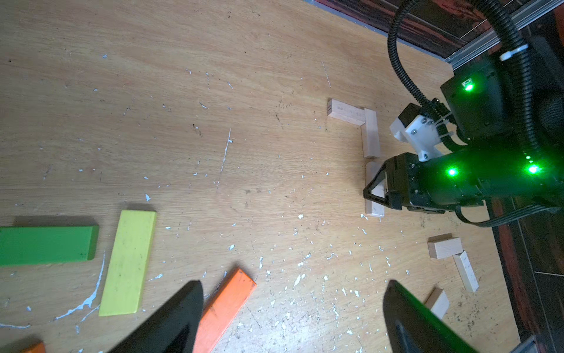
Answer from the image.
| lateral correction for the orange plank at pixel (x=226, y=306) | Left. |
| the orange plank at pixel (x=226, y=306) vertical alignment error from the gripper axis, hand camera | 129 millimeters down. |
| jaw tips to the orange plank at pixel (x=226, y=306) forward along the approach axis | 73 millimeters. |
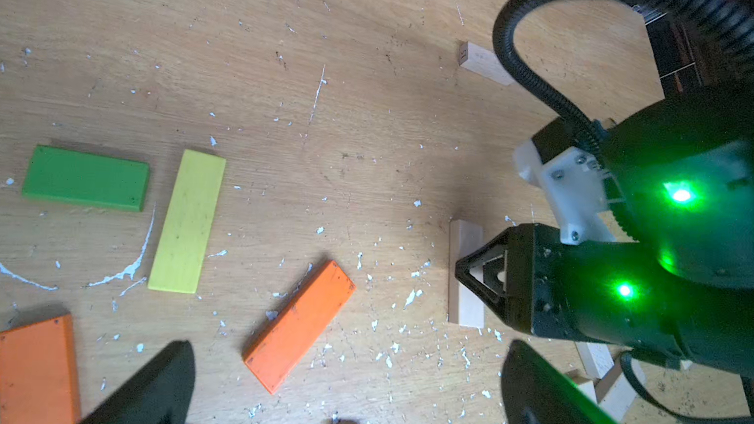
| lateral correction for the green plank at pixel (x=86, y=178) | Left. |
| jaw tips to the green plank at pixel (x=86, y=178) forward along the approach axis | 119 millimeters. |
